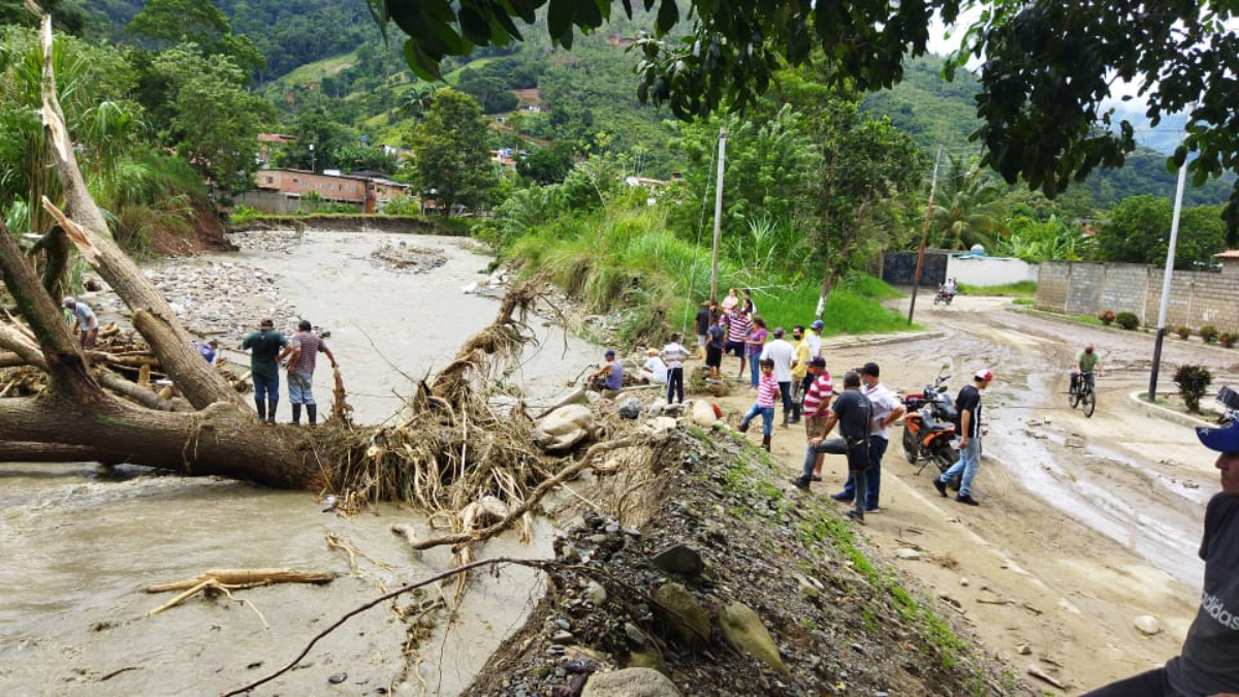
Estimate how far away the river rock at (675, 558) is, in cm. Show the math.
Opposite edges: (654, 555), (704, 569)
Physical size ~ 27.4 cm
Size in the image = sqrt((704 - 654)**2 + (569 - 555)**2) = 52 px
Focal length ~ 770 px
Distance = focal length * physical size / size in the image = 770 * 27.4 / 52 = 405.7 cm
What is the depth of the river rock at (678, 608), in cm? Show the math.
Opposite edges: (660, 585), (708, 641)
Physical size ~ 34.2 cm
Size in the image = sqrt((708 - 660)**2 + (641 - 585)**2) = 74 px
Distance = focal length * physical size / size in the image = 770 * 34.2 / 74 = 355.9 cm
